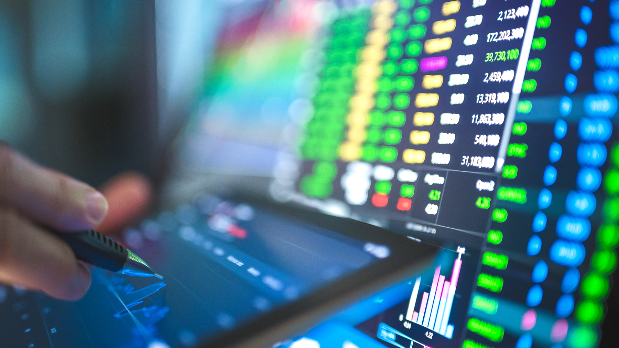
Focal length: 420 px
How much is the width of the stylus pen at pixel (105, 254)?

1.1 cm

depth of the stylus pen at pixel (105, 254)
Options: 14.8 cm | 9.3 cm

14.8 cm

